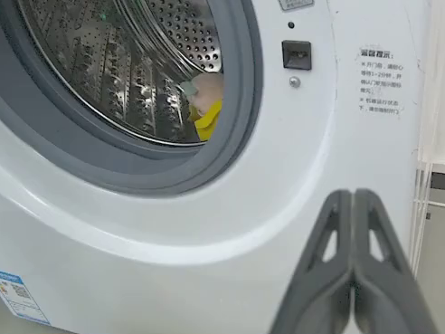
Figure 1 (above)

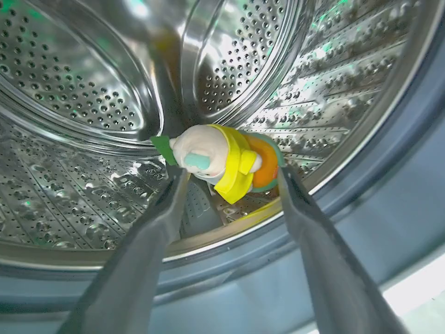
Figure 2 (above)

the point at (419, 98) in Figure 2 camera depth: 5.6 inches
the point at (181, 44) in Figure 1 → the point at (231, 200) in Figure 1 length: 14.1 inches
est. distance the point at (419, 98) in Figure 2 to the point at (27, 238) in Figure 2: 11.1 inches
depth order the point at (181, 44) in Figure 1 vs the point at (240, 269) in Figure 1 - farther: the point at (181, 44) in Figure 1
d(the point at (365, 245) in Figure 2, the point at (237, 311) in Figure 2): 4.1 inches
